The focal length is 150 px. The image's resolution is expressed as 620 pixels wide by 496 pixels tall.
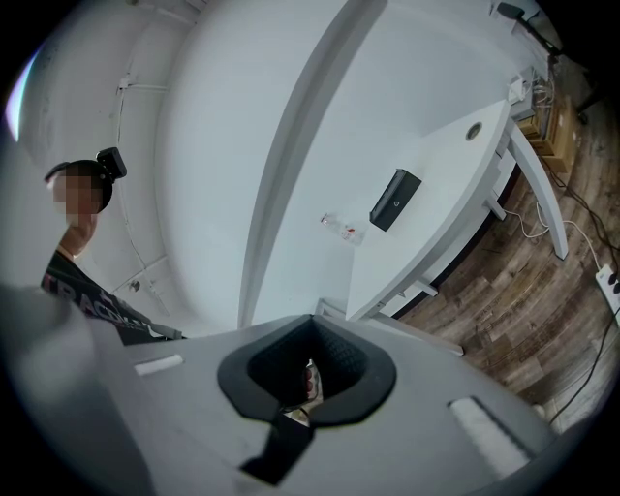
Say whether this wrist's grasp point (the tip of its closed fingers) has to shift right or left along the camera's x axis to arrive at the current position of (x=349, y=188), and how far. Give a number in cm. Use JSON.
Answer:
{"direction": "right", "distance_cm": 22.4}

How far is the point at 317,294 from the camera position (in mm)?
1258

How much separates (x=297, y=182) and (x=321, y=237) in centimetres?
39.6

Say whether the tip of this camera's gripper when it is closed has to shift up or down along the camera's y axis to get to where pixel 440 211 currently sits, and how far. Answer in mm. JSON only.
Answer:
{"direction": "up", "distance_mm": 130}

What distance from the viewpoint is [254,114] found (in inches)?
24.66

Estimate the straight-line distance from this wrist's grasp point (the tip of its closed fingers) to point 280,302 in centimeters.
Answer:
151.1

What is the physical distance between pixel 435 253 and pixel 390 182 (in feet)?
1.30

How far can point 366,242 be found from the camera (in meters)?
0.77

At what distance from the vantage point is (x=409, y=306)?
40.76 inches

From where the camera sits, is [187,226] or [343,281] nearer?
[343,281]

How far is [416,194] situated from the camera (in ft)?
1.43

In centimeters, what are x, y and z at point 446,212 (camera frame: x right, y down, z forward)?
(29.5, -7.1, 25.2)

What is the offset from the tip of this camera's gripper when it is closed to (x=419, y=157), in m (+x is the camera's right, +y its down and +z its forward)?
(0.500, -0.452, 0.414)

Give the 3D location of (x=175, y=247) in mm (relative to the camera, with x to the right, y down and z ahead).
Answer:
(-1840, 39, 1557)

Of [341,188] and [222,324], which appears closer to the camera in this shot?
[341,188]

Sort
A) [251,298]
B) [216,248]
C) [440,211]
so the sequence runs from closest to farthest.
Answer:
[440,211], [216,248], [251,298]

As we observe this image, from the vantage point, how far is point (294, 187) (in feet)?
2.95

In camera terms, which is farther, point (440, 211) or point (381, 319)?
point (381, 319)

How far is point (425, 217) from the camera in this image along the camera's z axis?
326 millimetres

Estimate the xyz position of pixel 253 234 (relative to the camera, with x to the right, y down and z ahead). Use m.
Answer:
(-0.445, -0.074, 1.062)

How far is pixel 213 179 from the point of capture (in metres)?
0.90

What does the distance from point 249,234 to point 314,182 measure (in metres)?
0.58

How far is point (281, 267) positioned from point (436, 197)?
1.15 metres

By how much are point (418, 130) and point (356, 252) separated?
0.79m

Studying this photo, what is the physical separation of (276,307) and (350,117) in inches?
69.42

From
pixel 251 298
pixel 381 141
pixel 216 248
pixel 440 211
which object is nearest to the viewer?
pixel 440 211

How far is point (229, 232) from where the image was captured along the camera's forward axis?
1070 millimetres
